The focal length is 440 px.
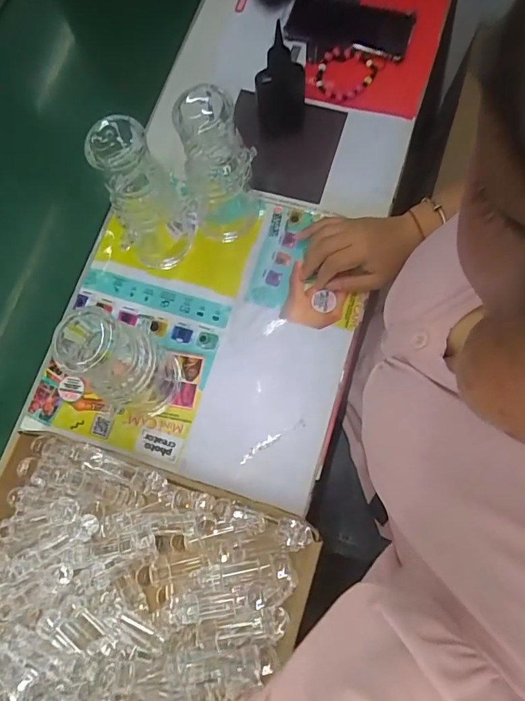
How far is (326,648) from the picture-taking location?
0.28 m

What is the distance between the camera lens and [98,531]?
424 millimetres

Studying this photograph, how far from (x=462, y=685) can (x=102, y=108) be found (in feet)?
3.21

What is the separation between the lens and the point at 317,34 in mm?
645

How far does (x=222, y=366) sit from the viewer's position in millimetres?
502

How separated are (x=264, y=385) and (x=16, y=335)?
0.39 m

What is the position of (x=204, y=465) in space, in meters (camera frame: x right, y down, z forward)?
(-0.062, 0.123, 0.474)

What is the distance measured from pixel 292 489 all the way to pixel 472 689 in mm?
304

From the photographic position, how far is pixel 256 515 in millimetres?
435

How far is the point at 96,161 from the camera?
0.38 metres

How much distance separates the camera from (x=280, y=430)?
0.48m

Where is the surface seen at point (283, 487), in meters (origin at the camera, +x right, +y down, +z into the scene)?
(0.023, 0.149, 0.481)

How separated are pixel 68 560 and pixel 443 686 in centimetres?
34.4

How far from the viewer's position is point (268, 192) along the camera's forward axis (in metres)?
0.55

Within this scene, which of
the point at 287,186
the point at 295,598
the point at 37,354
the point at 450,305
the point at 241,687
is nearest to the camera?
the point at 450,305

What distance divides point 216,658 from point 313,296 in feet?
1.22

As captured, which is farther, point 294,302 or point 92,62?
point 92,62

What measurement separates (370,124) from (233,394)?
0.40 metres

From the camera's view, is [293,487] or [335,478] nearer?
[293,487]

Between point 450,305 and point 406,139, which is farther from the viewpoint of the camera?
point 406,139

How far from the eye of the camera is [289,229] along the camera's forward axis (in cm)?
53.9

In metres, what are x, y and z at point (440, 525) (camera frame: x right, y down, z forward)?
(0.106, 0.103, 0.262)

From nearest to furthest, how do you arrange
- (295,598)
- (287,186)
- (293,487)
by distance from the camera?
1. (295,598)
2. (293,487)
3. (287,186)
